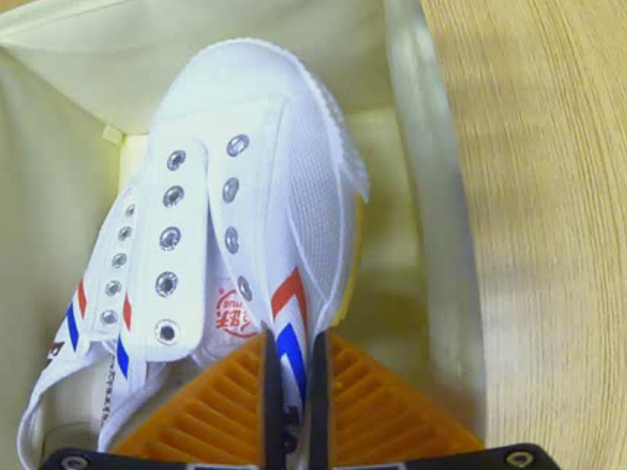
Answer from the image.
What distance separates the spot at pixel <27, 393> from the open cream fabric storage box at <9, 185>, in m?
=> I'd say 0.120 m.
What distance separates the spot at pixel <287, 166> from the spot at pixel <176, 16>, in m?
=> I'd say 0.095 m.
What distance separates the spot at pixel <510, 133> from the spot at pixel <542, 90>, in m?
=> I'd say 0.047 m.
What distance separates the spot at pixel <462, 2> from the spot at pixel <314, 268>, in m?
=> I'd say 0.289 m.
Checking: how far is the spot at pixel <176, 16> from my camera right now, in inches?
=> The spot at pixel <176, 16> sits about 6.8 in away.
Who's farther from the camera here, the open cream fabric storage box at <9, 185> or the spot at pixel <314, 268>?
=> The more distant is the open cream fabric storage box at <9, 185>.
